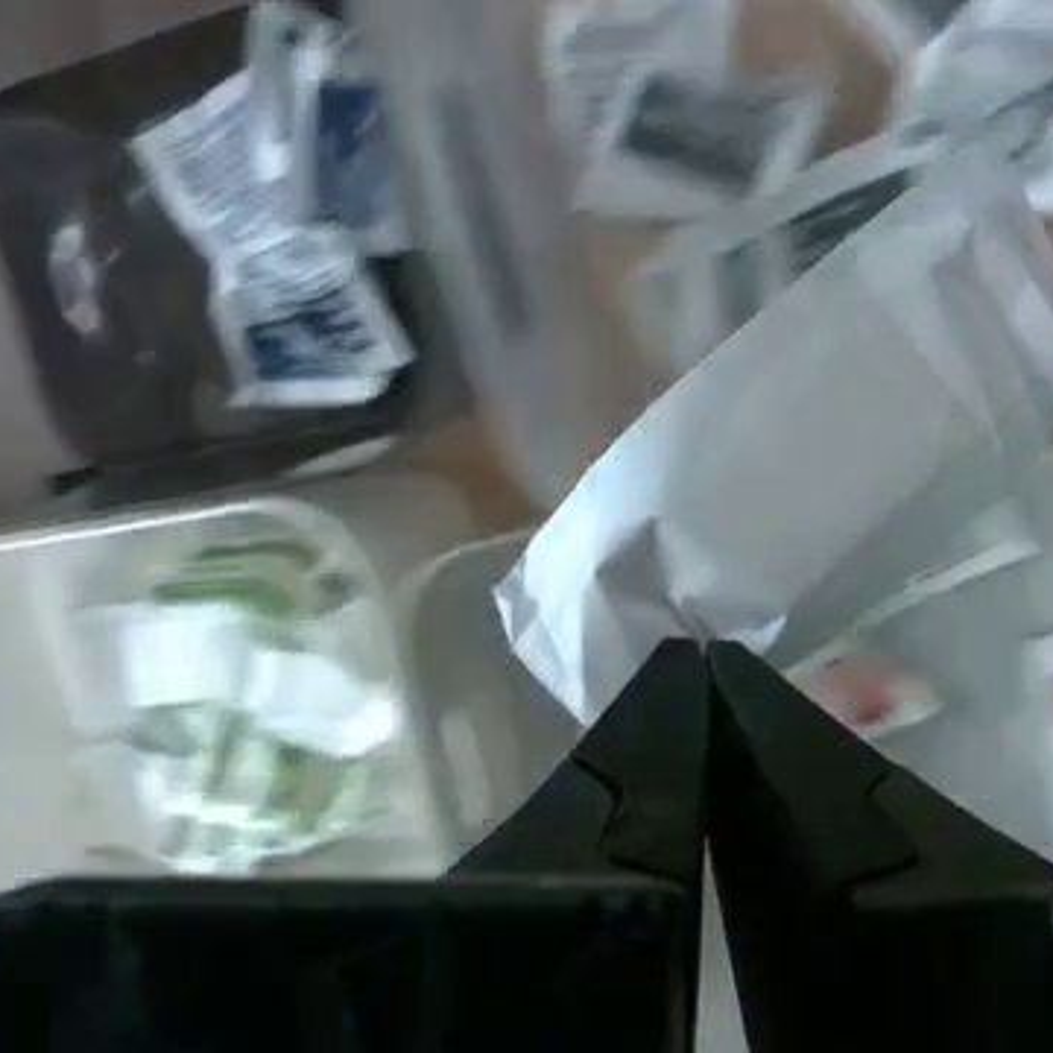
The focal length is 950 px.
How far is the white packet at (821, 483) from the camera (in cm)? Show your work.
Real size ≈ 4.0 cm
Edge pixels: (714, 354), (902, 579)
Apparent size = √((902 - 714)² + (579 - 354)²) = 293 px
Distance = focal length · real size / apparent size = 950 · 4.0 / 293 = 13.0 cm
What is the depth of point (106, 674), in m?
0.323
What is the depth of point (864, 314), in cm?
12.7
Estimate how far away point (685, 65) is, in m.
0.249
